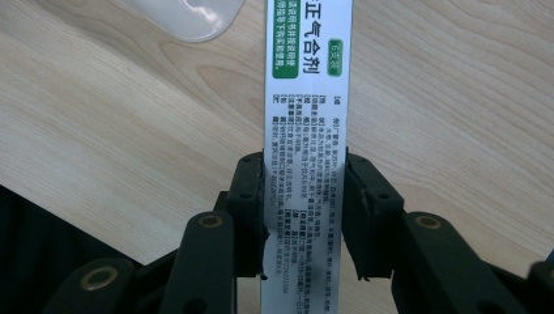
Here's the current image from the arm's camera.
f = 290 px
**what is distance between the point at (213, 46) and the point at (490, 217)
Measure in centimetres. Just the number.**
21.9

**distance from camera to the point at (490, 217) in centimetres? Just the number.**
19.4

**Say how far the point at (22, 83) is from the point at (157, 122). Measure in centimetres. Just the number.**
8.9

**Please tell me the depth of the point at (162, 135) as seen from the camera. Measure in centimetres. Just the number.**
18.5

**Length of the straight line joining the point at (162, 135) and the point at (64, 166) in centimetres? Just the number.**
6.9

**Quick one: depth of the point at (22, 83) in centimetres? Just the number.**
18.1

**Determine whether the point at (157, 122) is positioned at a distance of less than 30 centimeters from the camera.**
Yes.

